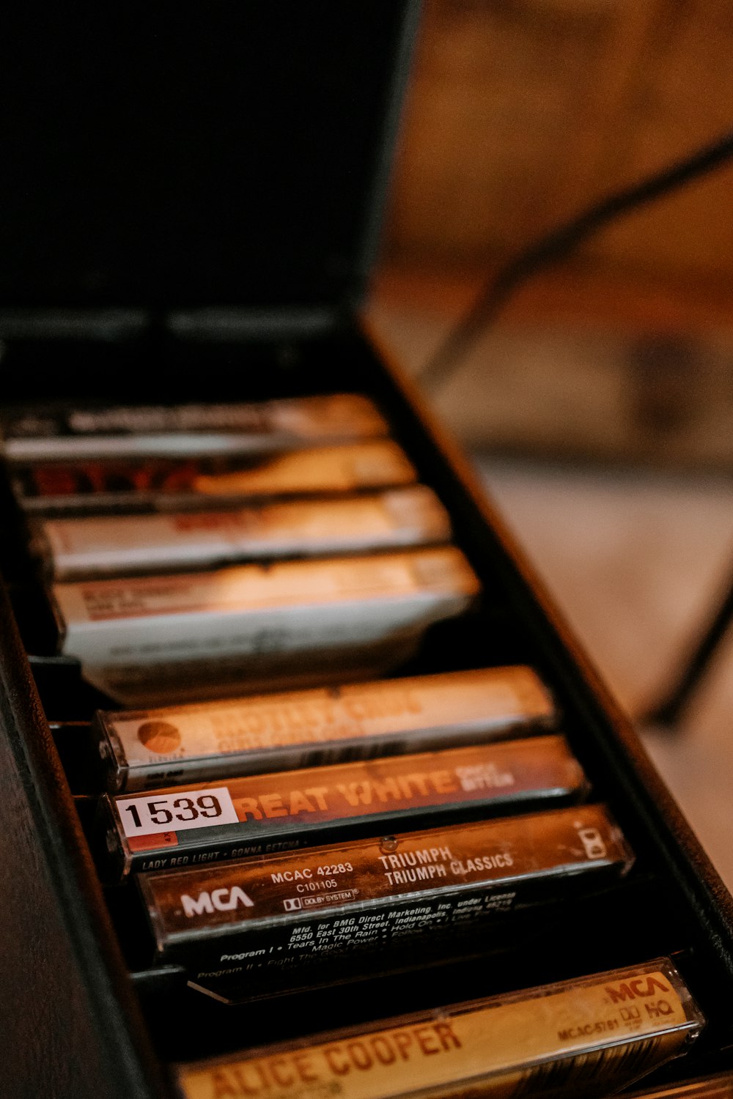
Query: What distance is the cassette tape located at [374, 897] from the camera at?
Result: Looks like 34.6 centimetres.
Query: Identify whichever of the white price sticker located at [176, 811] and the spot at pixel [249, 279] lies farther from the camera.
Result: Looks like the spot at pixel [249, 279].
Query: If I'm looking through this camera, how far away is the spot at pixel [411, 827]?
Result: About 36.8 centimetres from the camera.
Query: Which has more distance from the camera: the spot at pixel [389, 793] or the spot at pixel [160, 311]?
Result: The spot at pixel [160, 311] is farther.
